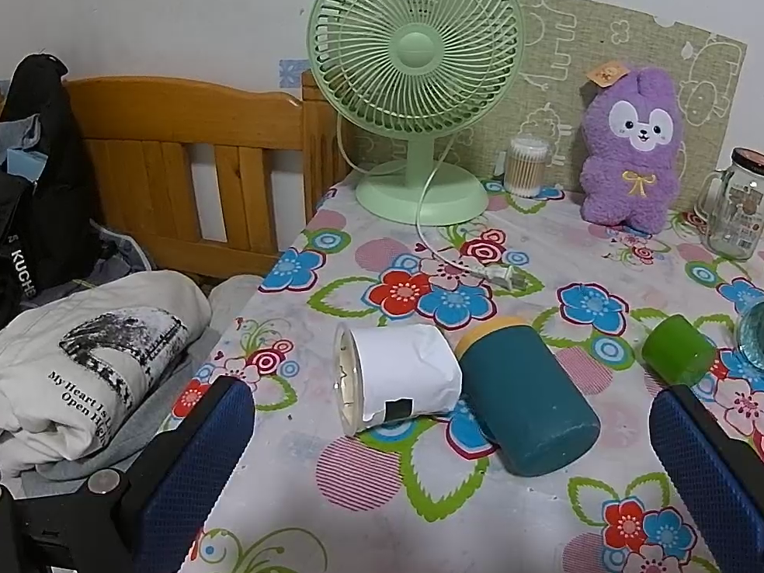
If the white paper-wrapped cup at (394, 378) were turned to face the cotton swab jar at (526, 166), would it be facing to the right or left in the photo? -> right
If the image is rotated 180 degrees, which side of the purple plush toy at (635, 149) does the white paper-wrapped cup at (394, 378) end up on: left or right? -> right
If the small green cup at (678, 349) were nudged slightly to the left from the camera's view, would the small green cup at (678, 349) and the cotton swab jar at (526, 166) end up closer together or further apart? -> closer together
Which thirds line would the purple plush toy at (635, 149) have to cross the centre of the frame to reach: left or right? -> left
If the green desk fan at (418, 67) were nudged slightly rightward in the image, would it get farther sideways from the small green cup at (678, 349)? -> no
